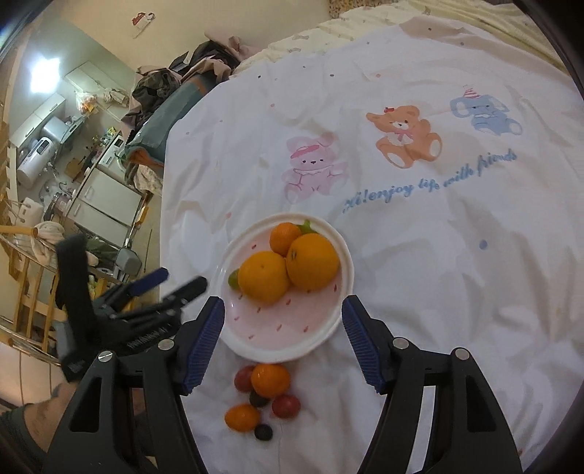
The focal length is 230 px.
Q: Quick one: the point at column 312, row 322 nearer the lens than the point at column 354, row 139? Return a boolean.
A: true
Q: Pick the farther one: the point at column 278, row 272 or the point at column 329, row 108.
A: the point at column 329, row 108
Q: The point at column 260, row 333 farther than the point at column 349, row 284 by?
A: 41 mm
Q: Tell me the distance between the point at column 329, row 108 and the point at column 354, row 139.
A: 123 mm
Q: From this vantage point, how far off is the point at column 386, row 181?
A: 256 mm
